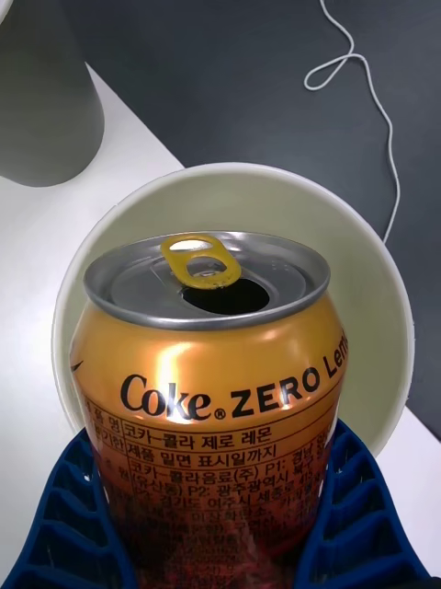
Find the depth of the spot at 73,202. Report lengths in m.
0.449
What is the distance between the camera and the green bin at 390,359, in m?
0.213
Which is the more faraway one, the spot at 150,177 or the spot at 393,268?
spot at 150,177
